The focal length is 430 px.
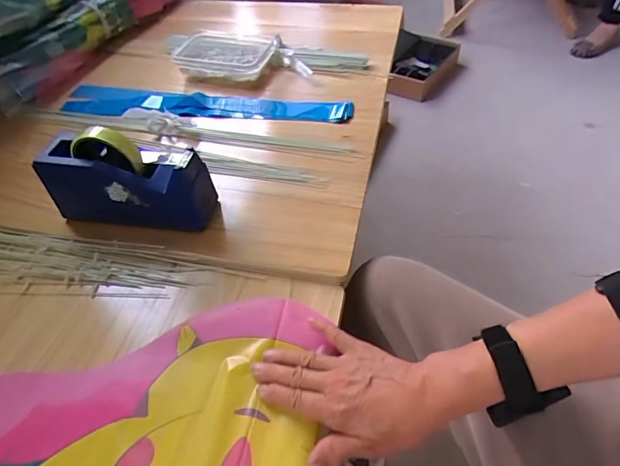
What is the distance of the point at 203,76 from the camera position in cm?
80.8

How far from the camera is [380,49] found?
0.858 metres

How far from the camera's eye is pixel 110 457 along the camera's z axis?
1.315ft

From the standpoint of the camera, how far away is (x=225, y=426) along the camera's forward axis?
0.414 m

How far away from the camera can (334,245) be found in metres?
0.538

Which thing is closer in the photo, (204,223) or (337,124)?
(204,223)

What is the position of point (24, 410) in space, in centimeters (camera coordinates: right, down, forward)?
(-28.2, 17.5, 43.1)

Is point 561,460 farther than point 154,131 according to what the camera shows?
No

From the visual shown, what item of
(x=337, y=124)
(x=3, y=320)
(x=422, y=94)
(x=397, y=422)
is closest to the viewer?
(x=397, y=422)

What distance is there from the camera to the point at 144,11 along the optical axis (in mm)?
1047

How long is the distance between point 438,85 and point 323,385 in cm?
147.6

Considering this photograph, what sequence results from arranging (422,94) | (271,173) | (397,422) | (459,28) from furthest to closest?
(459,28), (422,94), (271,173), (397,422)

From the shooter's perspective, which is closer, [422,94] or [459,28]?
[422,94]

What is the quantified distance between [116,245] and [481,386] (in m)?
0.445

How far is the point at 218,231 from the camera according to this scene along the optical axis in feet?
1.862

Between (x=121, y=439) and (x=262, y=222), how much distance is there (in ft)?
0.953

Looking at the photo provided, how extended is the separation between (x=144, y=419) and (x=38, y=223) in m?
0.334

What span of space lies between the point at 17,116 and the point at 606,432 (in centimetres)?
91.0

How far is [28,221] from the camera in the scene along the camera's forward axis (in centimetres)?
59.7

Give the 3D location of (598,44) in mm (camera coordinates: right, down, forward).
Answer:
(1113, -724, 1674)

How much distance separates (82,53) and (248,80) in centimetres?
36.2

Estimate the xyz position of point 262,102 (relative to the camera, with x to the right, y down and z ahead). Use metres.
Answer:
(-0.085, -0.231, 0.771)

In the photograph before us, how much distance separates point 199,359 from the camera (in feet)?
1.494
